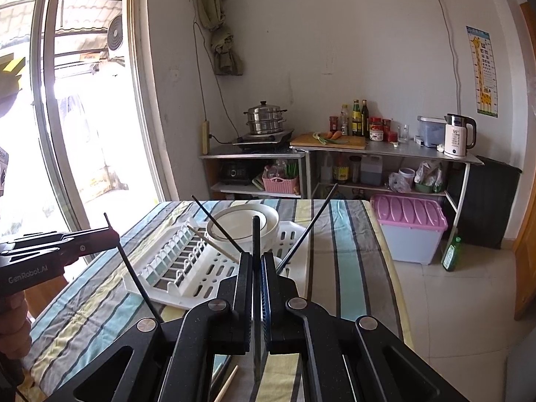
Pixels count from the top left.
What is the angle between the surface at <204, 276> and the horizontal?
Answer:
3°
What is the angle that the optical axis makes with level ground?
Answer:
26°
